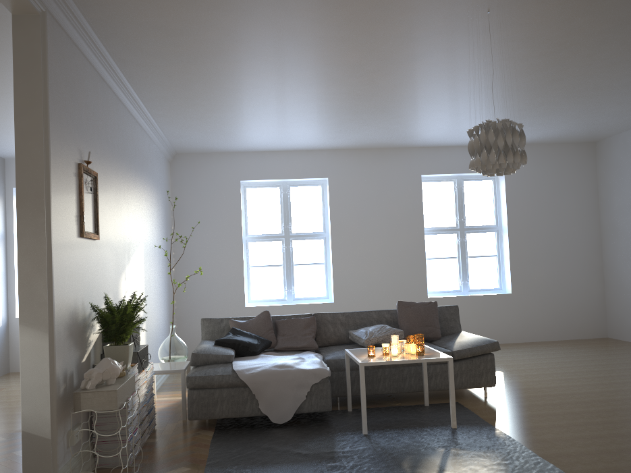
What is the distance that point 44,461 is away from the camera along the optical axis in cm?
307

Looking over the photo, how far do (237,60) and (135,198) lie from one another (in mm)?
1791

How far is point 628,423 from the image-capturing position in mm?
4219

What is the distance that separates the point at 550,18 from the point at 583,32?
1.44ft

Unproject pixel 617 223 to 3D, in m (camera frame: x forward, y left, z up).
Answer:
(8.20, -4.11, 0.18)

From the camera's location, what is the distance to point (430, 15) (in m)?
3.90

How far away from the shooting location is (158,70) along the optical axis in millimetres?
4691

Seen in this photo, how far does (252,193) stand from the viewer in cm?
838

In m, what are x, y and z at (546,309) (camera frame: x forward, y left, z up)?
(8.45, -3.25, -1.02)

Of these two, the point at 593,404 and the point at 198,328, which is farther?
the point at 198,328

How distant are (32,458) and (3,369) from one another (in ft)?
16.8

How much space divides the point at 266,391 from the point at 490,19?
3056 millimetres

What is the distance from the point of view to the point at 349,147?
8.15m

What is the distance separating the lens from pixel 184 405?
4816 mm

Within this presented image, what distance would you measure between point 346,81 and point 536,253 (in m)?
4.61

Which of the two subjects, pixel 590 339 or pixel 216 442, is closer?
pixel 216 442

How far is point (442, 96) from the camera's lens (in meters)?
5.82

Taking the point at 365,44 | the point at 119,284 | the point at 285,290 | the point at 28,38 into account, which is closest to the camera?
the point at 28,38

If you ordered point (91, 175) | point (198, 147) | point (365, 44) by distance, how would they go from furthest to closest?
point (198, 147) → point (365, 44) → point (91, 175)

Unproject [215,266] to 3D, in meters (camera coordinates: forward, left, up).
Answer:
(8.02, 1.34, -0.40)

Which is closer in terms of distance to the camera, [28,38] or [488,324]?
[28,38]

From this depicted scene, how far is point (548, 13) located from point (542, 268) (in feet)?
17.0

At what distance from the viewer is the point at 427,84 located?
5423 mm
